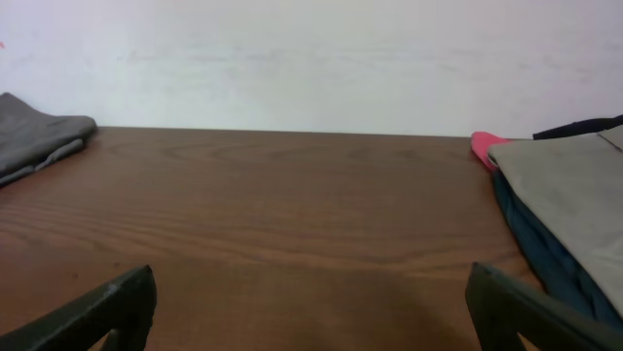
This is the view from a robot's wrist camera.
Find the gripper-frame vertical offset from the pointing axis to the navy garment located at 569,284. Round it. The up/down offset of the navy garment located at 569,284 from the tool axis, in the end effector's frame, is 14 cm down.
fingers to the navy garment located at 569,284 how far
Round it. Measured from the fingertips, the navy garment located at 569,284 is 32 cm away.
